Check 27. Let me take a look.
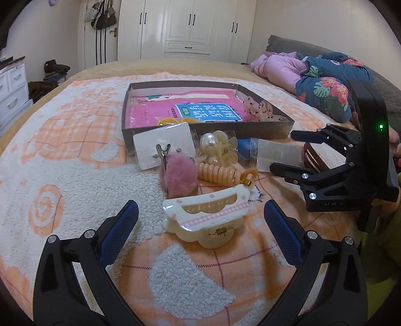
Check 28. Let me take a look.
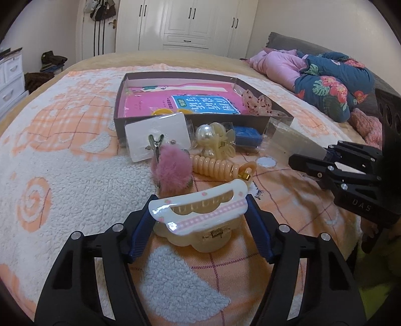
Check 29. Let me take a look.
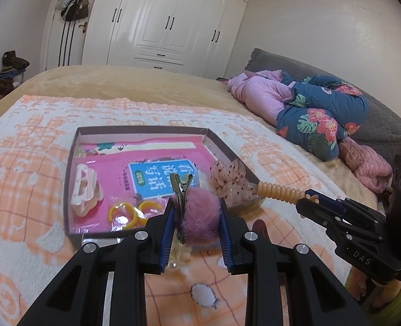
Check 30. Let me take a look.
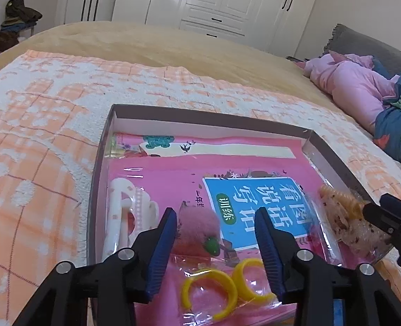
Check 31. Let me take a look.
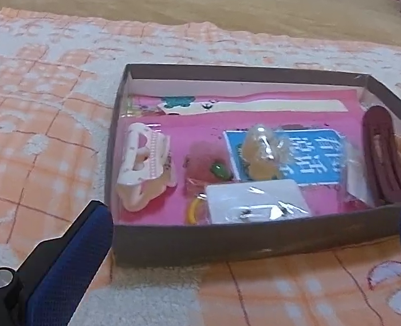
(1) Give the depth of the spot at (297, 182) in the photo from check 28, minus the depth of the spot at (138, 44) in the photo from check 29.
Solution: -176.5 centimetres.
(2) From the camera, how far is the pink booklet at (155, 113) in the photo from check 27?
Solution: 27.3 centimetres.
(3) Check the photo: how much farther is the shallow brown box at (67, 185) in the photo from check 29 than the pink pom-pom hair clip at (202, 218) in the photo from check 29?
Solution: 7.5 centimetres.
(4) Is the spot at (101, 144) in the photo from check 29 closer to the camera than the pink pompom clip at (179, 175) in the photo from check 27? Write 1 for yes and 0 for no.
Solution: 0
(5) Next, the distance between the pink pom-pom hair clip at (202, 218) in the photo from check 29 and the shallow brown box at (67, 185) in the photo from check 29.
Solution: 18.5 centimetres.
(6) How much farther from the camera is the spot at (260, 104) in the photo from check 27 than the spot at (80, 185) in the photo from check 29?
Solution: 13.2 centimetres.
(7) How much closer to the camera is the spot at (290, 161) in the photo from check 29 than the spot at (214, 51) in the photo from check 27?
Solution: 174.1 centimetres.
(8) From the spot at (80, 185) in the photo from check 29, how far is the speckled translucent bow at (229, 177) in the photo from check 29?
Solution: 23.7 centimetres.
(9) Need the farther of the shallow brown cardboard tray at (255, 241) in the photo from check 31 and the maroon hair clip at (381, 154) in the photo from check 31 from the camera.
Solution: The maroon hair clip.
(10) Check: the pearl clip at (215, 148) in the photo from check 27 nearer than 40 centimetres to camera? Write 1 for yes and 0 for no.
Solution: 1
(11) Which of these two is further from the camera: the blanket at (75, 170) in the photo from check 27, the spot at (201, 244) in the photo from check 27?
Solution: The blanket at (75, 170) in the photo from check 27.
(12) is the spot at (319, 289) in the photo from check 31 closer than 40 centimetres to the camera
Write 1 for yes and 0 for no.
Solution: 1
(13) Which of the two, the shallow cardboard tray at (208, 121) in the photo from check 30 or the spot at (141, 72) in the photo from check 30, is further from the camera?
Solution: The spot at (141, 72) in the photo from check 30.
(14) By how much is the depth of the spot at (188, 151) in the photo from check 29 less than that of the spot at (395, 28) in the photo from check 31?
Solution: 51.5 centimetres.
